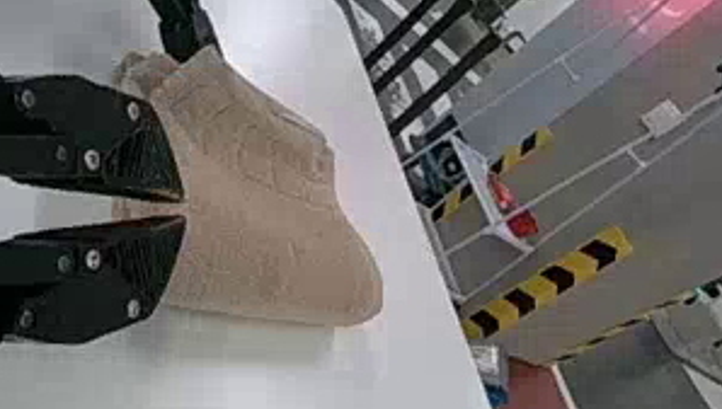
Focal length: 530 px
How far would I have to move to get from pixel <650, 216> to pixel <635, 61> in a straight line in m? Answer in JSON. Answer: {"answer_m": 0.70}
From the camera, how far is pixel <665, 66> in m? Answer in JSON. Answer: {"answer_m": 2.13}
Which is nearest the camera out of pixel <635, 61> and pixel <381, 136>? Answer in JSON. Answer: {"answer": "pixel <381, 136>"}
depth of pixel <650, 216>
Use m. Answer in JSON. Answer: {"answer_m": 1.97}
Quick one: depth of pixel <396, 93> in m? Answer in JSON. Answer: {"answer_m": 3.88}
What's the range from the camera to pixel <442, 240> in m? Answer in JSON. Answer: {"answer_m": 2.64}
